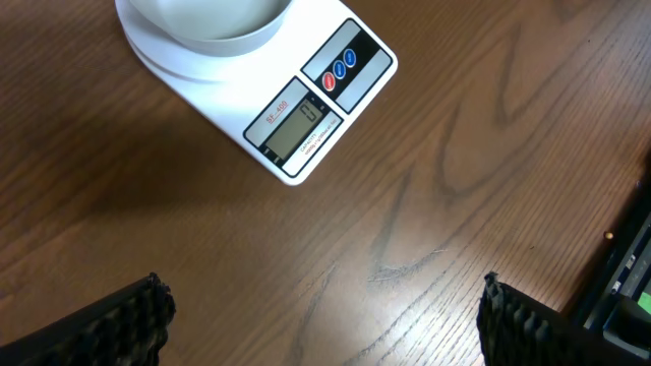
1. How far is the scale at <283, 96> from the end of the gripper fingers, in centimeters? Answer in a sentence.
I estimate 20.8 cm.
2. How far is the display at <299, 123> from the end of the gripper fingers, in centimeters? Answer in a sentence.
I estimate 19.8 cm.
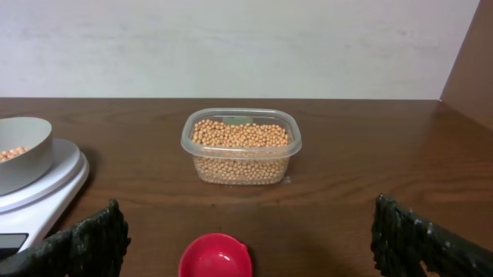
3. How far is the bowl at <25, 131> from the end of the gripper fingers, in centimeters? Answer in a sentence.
I estimate 37.3 cm.
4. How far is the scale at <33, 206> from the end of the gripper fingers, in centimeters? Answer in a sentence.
I estimate 30.5 cm.
